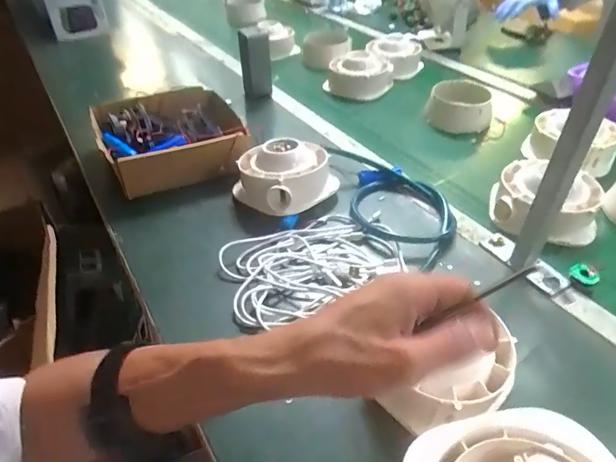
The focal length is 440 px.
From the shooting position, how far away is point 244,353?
250 mm

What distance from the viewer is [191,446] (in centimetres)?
30.3

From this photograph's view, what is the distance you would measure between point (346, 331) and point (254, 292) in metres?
0.28

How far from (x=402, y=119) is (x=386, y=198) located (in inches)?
14.31

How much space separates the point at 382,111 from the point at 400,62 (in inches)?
5.48

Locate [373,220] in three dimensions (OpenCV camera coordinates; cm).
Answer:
(9.1, -1.5, 61.6)

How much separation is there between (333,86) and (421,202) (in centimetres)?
46.5

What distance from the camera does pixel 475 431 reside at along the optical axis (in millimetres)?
300

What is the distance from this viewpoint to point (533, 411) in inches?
12.08

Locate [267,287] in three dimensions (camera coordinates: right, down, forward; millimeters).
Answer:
(-47, 65, 505)

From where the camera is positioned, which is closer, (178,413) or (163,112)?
(178,413)

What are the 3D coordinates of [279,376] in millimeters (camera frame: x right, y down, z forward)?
(-16, 79, 237)

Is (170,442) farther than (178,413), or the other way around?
(170,442)

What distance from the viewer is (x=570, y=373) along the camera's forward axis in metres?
0.43

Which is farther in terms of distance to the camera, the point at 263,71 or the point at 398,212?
the point at 263,71

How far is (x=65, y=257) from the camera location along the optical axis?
0.83m

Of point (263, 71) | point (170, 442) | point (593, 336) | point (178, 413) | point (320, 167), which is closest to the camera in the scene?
point (178, 413)

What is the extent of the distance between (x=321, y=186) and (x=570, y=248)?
341mm

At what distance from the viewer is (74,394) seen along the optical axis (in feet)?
0.97

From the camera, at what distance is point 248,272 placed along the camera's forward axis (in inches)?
21.18

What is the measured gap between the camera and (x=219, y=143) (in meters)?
0.69

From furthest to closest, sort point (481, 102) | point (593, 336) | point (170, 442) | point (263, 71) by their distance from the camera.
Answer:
point (263, 71), point (481, 102), point (593, 336), point (170, 442)

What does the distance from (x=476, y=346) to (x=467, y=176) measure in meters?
0.60
